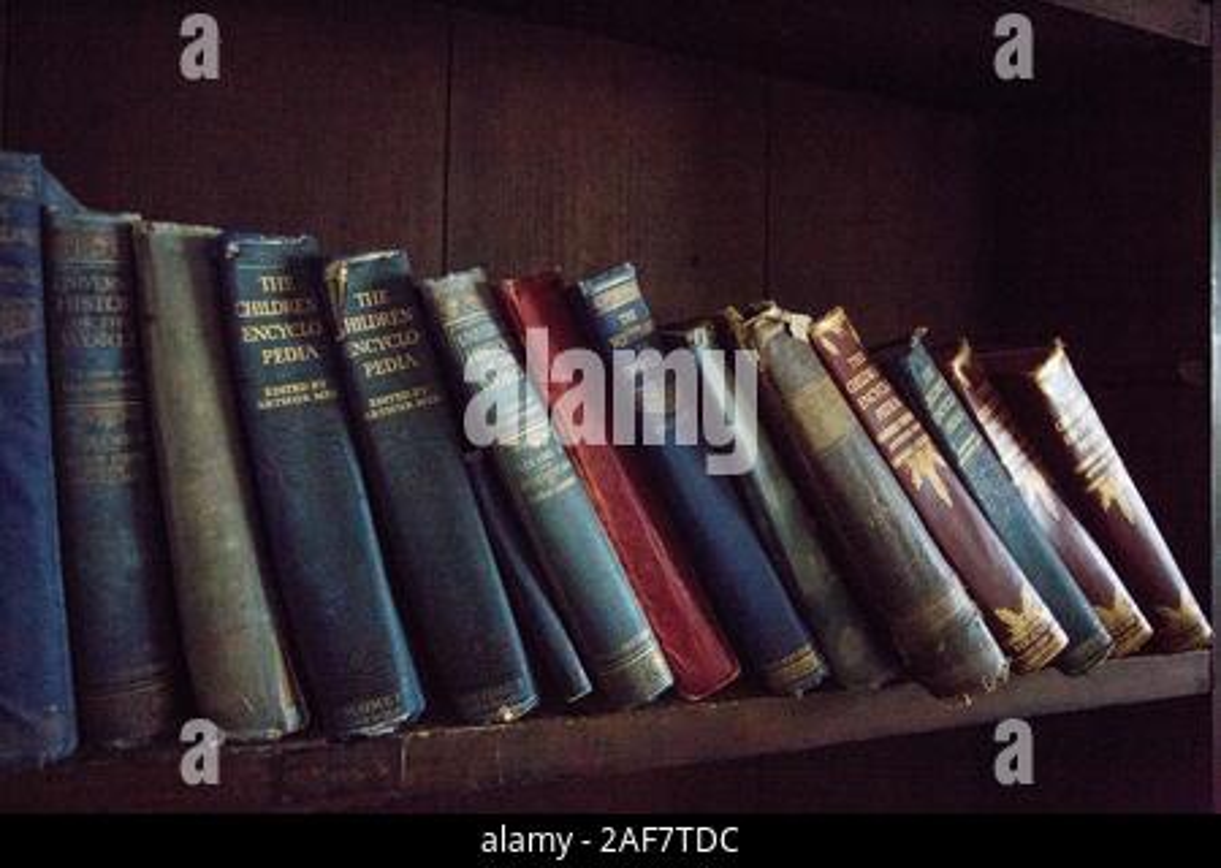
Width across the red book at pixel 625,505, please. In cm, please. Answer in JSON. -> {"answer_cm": 3}
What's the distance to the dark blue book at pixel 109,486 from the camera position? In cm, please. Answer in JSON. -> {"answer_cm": 84}
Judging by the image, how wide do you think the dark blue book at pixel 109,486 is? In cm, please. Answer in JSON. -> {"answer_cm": 4}
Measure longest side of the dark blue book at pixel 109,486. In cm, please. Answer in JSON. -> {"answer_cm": 25}
